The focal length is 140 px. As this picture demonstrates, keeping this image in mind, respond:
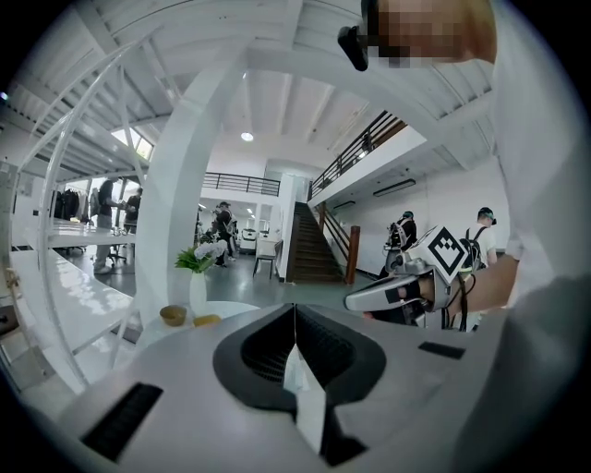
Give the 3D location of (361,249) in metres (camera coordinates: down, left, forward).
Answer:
(0.417, -2.088, 4.127)

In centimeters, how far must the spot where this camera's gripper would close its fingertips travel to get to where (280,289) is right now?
229.4

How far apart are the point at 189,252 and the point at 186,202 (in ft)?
0.941

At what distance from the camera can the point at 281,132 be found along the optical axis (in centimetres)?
530.1

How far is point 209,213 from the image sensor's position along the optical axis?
5.321 m

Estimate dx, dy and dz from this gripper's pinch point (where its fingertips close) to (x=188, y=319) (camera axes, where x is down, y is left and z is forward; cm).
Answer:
(30.9, 47.1, 36.5)

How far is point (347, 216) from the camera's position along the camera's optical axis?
484.9 cm

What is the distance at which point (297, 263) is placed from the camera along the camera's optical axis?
3.018 meters

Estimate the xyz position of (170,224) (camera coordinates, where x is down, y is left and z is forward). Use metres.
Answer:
(-0.051, 0.546, 0.497)

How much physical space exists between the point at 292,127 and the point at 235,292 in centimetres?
627.5

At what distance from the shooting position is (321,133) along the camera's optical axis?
16.762ft

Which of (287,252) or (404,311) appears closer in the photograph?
(404,311)

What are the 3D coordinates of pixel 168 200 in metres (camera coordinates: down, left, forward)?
(-0.164, 0.565, 0.493)

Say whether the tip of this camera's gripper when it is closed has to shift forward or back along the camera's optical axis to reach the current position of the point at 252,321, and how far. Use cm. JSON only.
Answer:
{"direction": "back", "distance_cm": 3.1}

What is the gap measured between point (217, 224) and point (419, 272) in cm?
350.3

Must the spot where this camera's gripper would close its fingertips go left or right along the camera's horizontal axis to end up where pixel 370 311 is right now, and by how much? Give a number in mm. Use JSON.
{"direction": "right", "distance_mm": 109}

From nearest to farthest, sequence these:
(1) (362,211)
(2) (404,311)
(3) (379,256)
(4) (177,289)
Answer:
(2) (404,311), (4) (177,289), (3) (379,256), (1) (362,211)

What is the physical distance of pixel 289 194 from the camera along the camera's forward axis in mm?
2692

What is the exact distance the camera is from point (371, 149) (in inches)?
105.04

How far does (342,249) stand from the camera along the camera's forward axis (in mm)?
3355

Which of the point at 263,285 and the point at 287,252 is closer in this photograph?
the point at 263,285

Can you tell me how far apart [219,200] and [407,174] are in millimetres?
6407

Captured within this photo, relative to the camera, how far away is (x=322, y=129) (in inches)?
192.35

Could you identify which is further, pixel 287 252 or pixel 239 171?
pixel 239 171

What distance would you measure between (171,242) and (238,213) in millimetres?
5429

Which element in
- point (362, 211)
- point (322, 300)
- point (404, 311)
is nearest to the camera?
point (404, 311)

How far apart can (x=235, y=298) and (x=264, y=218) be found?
4.279 meters
